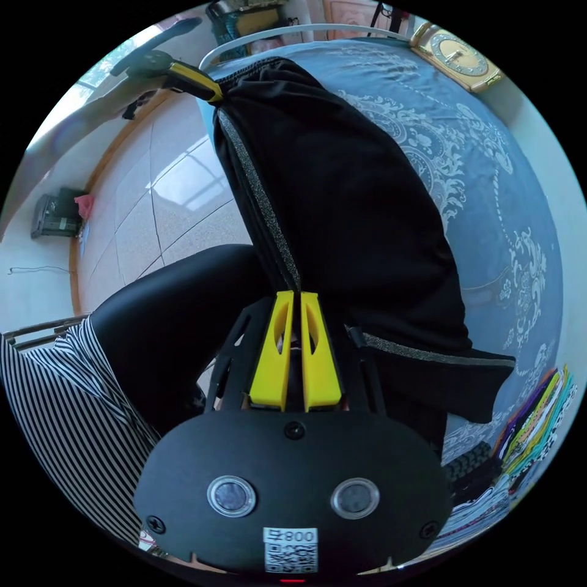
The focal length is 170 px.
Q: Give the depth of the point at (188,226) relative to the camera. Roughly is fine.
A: The depth is 103 cm.
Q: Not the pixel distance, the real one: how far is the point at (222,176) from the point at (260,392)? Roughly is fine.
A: About 140 cm apart.
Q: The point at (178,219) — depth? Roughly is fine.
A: About 105 cm.
